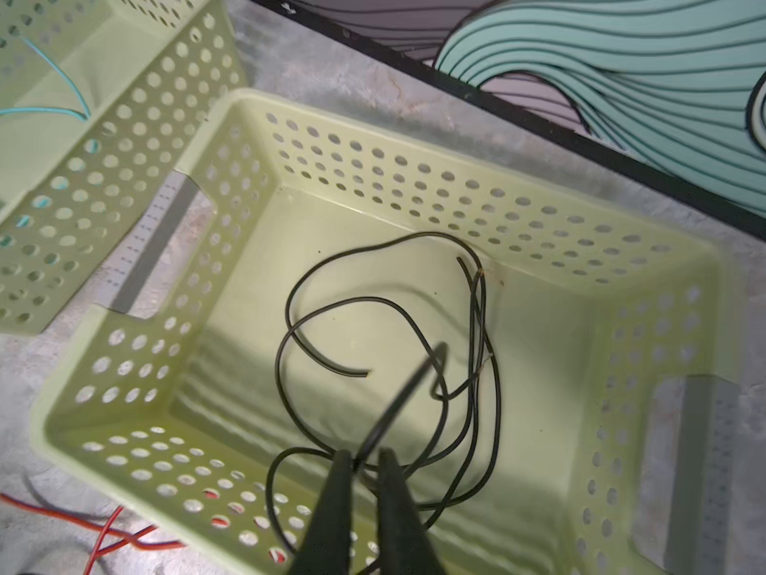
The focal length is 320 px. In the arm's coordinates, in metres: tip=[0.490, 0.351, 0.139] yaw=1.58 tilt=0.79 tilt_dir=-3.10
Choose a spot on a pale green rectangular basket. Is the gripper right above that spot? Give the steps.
Pale green rectangular basket: at (55, 182)
Spot straight below the gripper: (360, 468)
Offset right in the image ≈ -0.203 m
Offset up in the image ≈ 0.143 m
Image right, in the arm's axes = (cos(yaw), sin(yaw)) = (cos(1.58), sin(1.58)) = (-0.009, 1.000)
Image up, in the arm's axes = (-sin(yaw), cos(yaw)) = (-1.000, -0.009)
Move = offset right * image right + offset up * image up = -0.203 * (-0.009, 1.000) + 0.143 * (-1.000, -0.009) = (-0.141, -0.204) m
Goal = tip + move = (0.490, 0.351) + (-0.141, -0.204) = (0.349, 0.147) m
Length of the move = sqrt((-0.141)^2 + (-0.204)^2) = 0.248 m
Lined up (within 0.02 m)? 0.248 >= 0.02, so no
